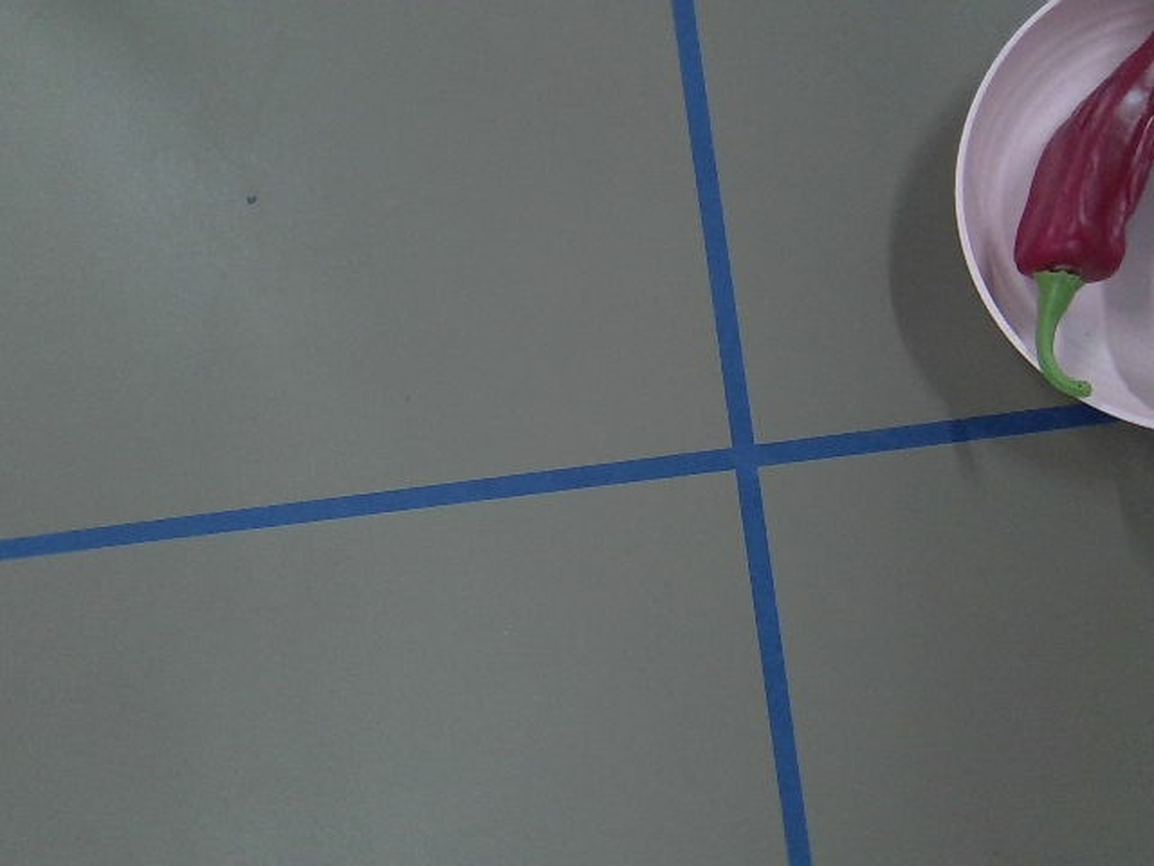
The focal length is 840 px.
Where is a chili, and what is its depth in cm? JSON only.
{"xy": [1080, 170], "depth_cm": 32.9}
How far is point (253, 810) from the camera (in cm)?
40.1
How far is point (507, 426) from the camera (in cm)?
39.2
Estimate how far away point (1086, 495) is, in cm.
36.2
